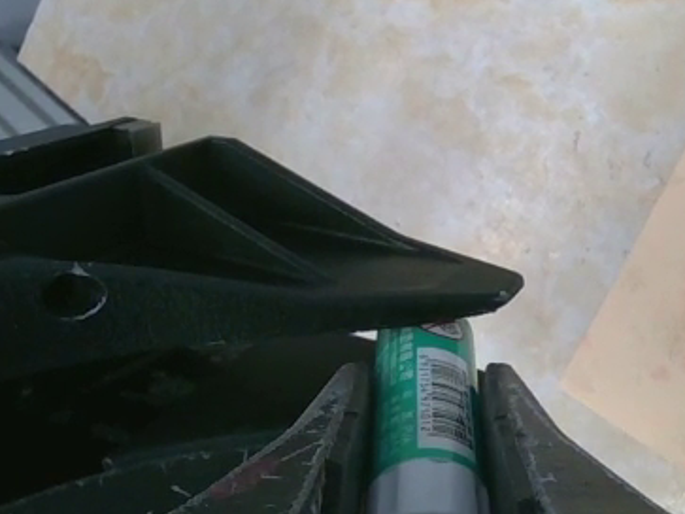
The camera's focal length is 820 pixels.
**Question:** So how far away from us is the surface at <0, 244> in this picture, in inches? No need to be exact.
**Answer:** Close to 6 inches.

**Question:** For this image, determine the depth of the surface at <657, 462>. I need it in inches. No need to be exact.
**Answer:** 14 inches, roughly.

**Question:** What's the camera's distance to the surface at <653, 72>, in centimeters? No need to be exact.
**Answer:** Roughly 38 centimeters from the viewpoint.

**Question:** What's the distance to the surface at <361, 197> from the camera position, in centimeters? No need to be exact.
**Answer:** Close to 48 centimeters.

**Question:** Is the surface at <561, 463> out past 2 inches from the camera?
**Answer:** yes

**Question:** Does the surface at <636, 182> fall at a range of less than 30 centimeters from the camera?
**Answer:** no

